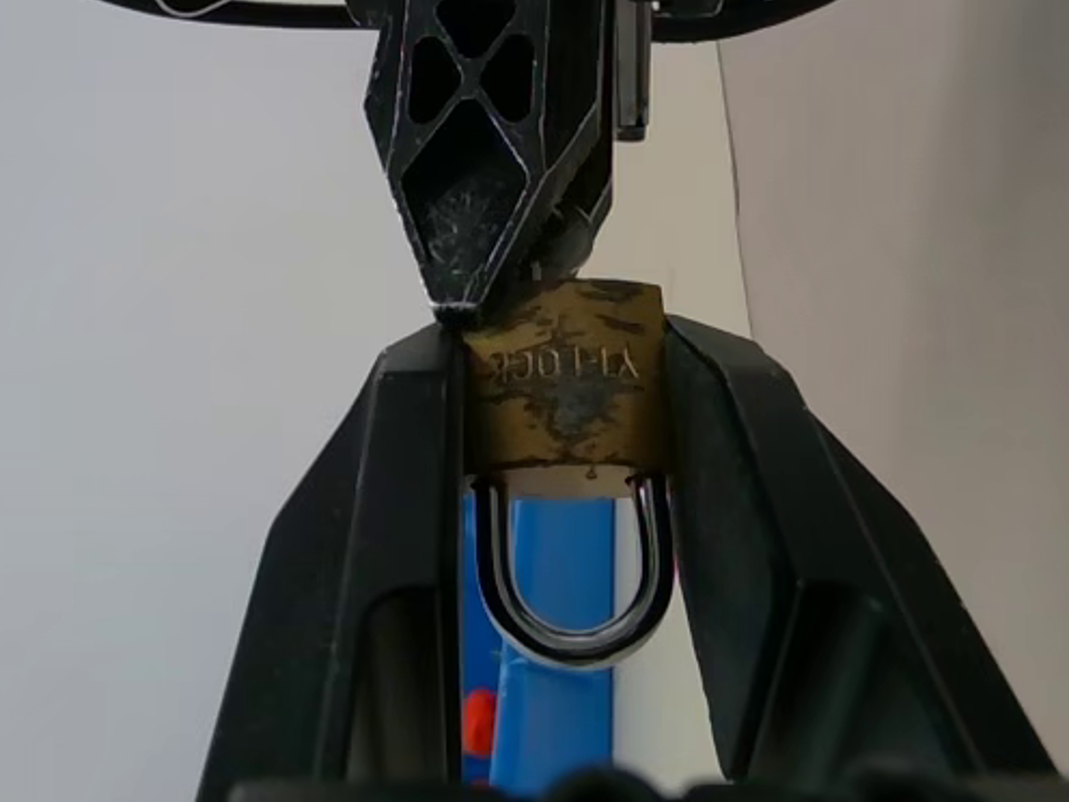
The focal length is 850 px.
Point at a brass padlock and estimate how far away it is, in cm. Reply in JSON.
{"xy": [567, 421], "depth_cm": 9.0}
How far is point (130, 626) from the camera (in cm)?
64.2
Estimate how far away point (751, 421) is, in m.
0.07
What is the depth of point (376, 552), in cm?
6.2
